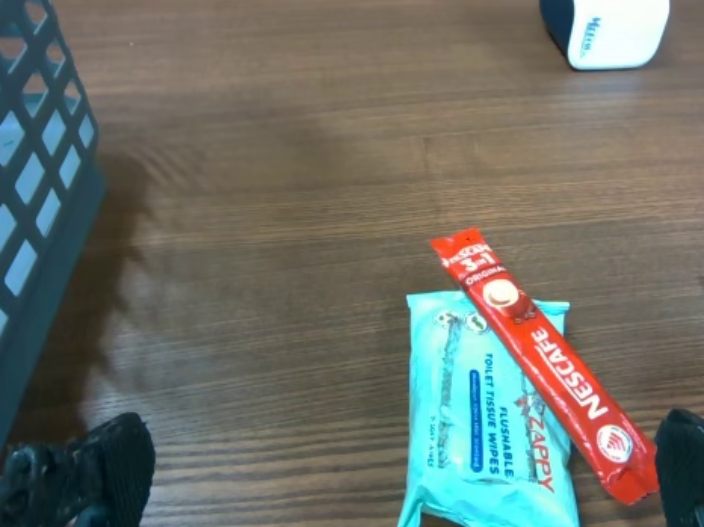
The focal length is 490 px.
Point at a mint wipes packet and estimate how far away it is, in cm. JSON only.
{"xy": [490, 482], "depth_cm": 18.8}
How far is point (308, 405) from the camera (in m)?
0.241
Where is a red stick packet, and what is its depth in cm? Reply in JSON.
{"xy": [618, 450], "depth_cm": 19.8}
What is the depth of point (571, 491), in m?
0.195
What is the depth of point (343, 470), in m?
0.223
